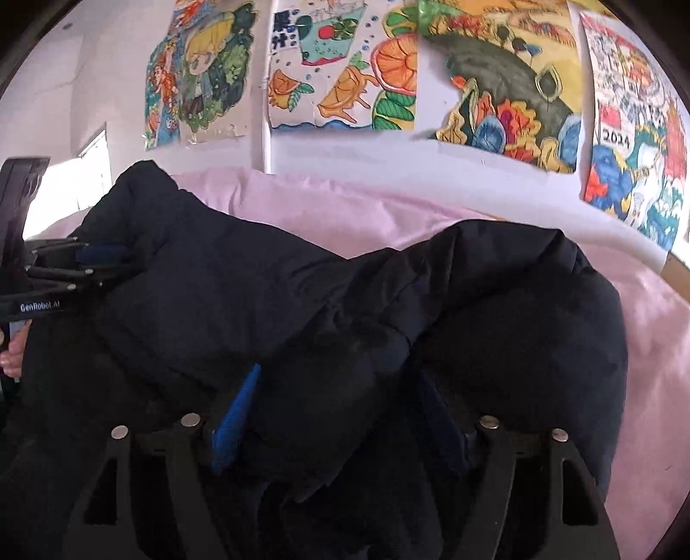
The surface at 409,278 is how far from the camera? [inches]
The depth is 5.3 in.
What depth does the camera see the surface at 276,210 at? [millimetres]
Around 226 mm.
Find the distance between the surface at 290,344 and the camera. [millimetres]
It's 122 mm away.
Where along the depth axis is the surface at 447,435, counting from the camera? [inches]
That's 2.8 in.
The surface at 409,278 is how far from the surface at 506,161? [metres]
That's roughly 0.313 m.
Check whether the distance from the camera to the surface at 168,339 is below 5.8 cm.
no
